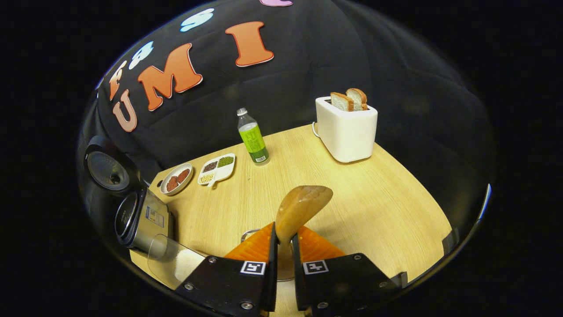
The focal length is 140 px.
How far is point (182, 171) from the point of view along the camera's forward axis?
54.3 centimetres

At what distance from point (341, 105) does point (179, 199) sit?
2.042ft

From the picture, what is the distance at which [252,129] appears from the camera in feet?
1.22

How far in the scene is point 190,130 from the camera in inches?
22.40

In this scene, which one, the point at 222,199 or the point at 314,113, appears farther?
the point at 314,113

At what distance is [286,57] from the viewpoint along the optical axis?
0.42 meters

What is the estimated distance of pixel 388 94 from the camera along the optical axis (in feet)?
1.45

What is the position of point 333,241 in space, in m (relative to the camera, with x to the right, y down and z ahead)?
(0.092, 0.161, 0.202)

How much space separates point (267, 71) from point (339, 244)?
0.66m

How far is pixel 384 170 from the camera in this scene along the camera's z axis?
0.30 metres

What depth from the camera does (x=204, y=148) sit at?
0.65 meters

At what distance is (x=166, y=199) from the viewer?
416 mm

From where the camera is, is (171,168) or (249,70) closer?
(249,70)

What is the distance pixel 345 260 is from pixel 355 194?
0.25m

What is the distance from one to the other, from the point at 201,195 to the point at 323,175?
0.38 m

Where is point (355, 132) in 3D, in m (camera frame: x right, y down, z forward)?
(0.170, -0.079, 0.289)

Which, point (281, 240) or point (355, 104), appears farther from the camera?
point (355, 104)
